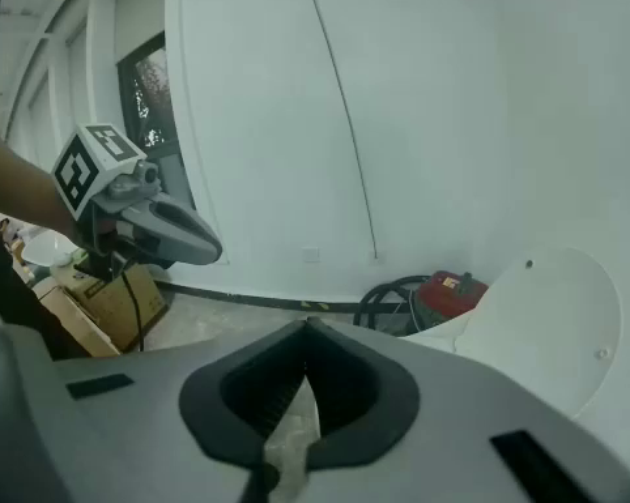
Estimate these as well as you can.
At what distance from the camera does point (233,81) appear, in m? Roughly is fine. Roughly 0.63 m.
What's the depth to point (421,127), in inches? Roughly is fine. 26 in from the camera.
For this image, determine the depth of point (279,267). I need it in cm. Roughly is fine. 112 cm or so.
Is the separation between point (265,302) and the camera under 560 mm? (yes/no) No
